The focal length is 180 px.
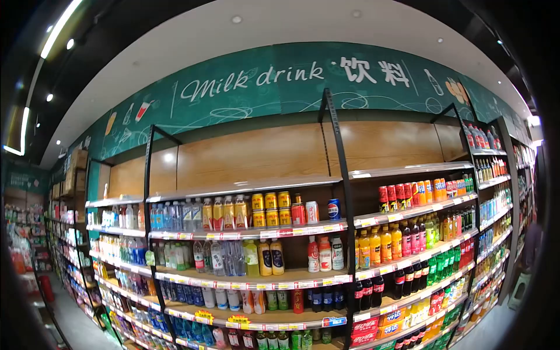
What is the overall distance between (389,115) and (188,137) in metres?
1.75

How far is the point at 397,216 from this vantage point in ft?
2.48

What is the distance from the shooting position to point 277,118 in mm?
1281

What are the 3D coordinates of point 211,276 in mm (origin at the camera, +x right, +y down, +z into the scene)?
(-375, 536, 922)

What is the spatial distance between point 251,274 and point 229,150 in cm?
89.9

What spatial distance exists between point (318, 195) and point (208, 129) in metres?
0.97

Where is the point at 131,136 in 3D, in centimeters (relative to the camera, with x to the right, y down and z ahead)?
(-142.0, -49.1, 131.4)

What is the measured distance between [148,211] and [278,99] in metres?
1.17

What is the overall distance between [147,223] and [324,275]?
1.10m

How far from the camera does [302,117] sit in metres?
1.28

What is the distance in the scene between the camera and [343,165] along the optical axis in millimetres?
815

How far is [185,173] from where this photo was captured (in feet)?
4.36

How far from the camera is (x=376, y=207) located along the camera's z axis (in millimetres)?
808

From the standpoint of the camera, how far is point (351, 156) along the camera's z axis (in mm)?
1215

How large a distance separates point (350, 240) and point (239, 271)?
0.63 metres

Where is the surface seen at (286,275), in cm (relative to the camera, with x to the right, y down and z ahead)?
(6.1, 48.3, 87.6)

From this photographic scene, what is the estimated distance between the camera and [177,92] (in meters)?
1.30

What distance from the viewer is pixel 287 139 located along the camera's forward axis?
52.30 inches
